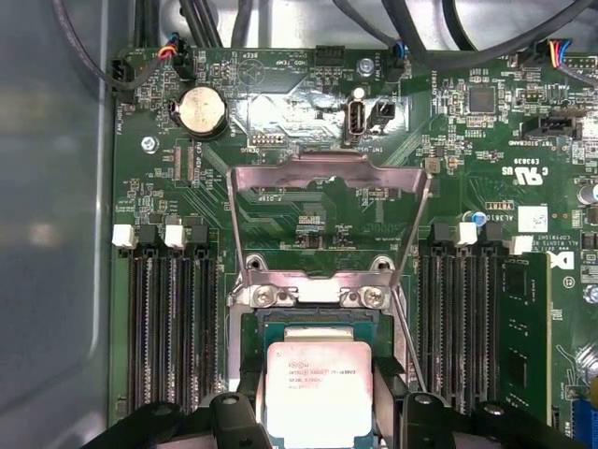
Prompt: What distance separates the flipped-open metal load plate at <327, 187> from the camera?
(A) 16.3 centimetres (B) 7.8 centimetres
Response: A

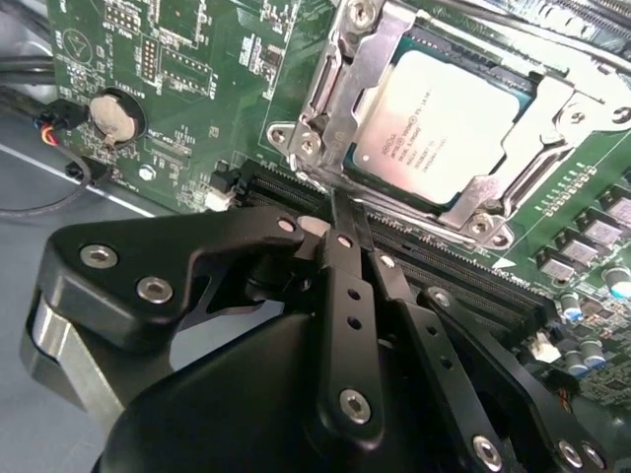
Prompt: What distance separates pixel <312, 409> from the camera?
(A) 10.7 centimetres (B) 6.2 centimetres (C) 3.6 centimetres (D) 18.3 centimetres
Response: B

